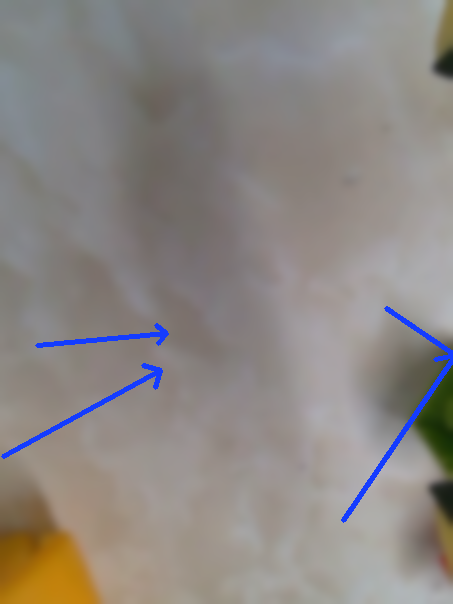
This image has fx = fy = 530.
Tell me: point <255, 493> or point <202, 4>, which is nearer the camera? point <202, 4>
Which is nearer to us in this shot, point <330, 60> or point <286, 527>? point <330, 60>
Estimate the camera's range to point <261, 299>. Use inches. 6.1 inches
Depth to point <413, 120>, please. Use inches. 5.6 inches
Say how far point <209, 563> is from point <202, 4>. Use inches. 6.8 inches
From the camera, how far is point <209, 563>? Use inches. 7.1 inches
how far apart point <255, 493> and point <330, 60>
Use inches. 5.3 inches
